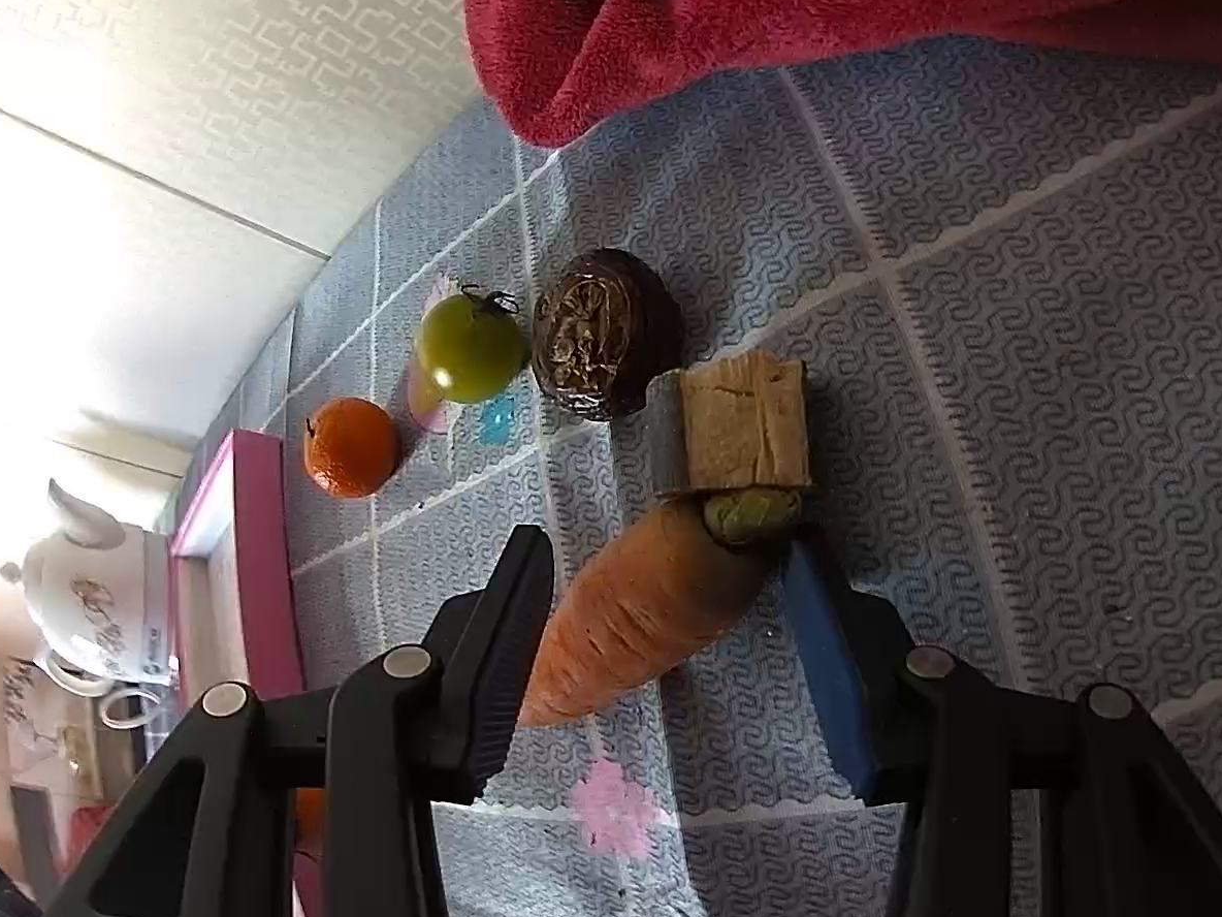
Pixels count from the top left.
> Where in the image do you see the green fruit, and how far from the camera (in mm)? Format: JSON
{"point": [472, 346], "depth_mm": 179}
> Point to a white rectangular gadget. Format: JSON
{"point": null}
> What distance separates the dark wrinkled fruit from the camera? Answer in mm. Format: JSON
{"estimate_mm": 149}
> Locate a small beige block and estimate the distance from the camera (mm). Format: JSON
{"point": [743, 431], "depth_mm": 116}
